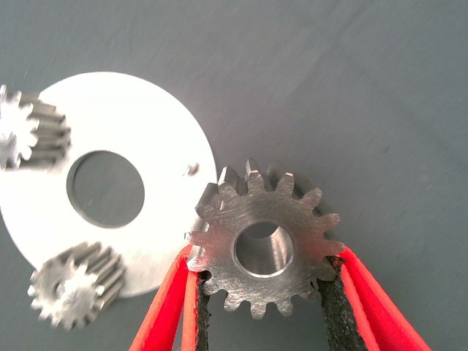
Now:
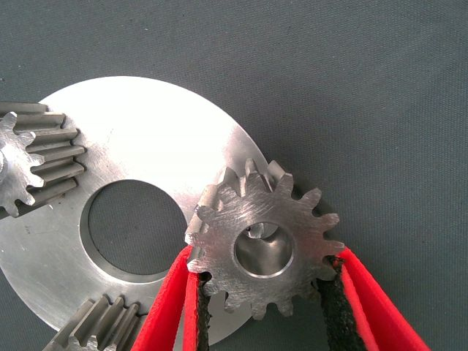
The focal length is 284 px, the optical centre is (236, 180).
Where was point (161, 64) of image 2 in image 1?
[121, 68]
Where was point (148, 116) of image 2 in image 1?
[112, 102]
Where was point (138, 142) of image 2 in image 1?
[106, 120]
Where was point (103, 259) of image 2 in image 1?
[84, 211]
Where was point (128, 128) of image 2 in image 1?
[98, 111]
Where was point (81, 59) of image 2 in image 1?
[67, 69]
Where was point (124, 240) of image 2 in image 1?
[99, 196]
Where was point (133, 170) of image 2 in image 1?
[103, 140]
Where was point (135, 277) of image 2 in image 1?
[108, 224]
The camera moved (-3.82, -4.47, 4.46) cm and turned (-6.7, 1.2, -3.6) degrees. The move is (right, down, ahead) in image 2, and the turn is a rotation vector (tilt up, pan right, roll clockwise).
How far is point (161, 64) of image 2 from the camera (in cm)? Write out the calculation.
In image 1: (121, 68)
Lens distortion: small
With the camera's turn undone = (121, 68) rotated by (6.7, -1.2, 3.6) degrees = (116, 18)
Disparity in y = 18 - 64 = -46 px
Pixels from centre = 18 - 180 = -162 px
Depth = (focal length * move down - pixels from centre * move ahead) / disparity = (284 * (-4.47) - (-162) * 4.46) / (-46) = (-1269.48 - (-722.52)) / (-46) = -546.96 / (-46) = 11.9 cm
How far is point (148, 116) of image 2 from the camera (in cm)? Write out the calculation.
In image 1: (112, 102)
Lens distortion: small
With the camera's turn undone = (112, 102) rotated by (6.7, -1.2, 3.6) degrees = (106, 56)
Disparity in y = 56 - 116 = -60 px
Pixels from centre = 56 - 180 = -124 px
Depth = (focal length * move down - pixels from centre * move ahead) / disparity = (284 * (-4.47) - (-124) * 4.46) / (-60) = (-1269.48 - (-553.04)) / (-60) = -716.44 / (-60) = 11.9 cm
